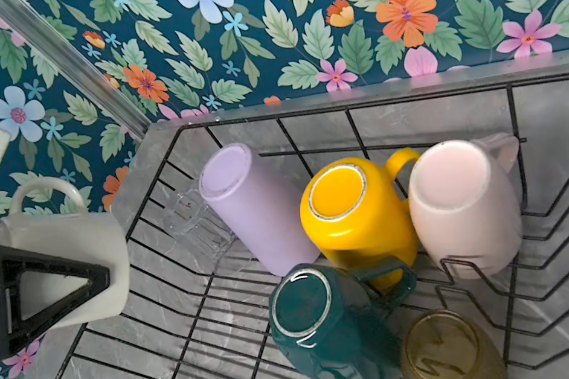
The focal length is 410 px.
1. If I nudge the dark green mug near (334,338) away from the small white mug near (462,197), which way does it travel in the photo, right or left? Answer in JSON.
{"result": "left"}
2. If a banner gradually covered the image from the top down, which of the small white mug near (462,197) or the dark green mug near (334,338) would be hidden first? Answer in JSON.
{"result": "the small white mug"}
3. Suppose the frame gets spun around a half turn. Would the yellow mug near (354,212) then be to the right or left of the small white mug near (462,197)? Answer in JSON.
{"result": "right"}
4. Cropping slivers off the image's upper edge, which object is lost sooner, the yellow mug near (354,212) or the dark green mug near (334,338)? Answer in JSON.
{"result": "the yellow mug"}
